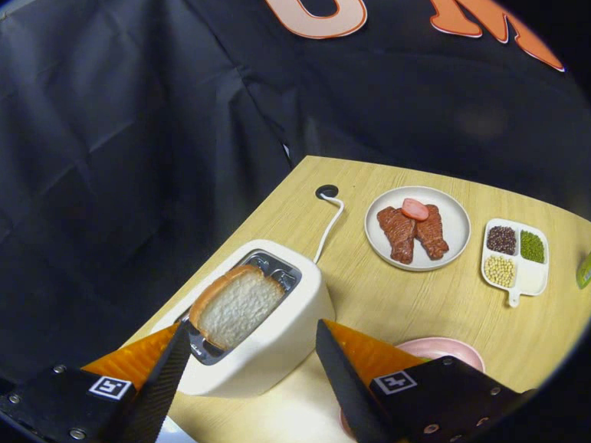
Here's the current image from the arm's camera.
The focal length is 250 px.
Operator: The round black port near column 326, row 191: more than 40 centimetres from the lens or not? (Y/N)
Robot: Y
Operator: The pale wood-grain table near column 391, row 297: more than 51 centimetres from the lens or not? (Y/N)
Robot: N
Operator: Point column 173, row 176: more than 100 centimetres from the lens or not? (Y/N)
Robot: N
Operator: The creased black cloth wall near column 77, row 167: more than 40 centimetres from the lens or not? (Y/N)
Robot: Y
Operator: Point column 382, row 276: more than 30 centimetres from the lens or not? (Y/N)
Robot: Y
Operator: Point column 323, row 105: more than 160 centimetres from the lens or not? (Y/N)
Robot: N
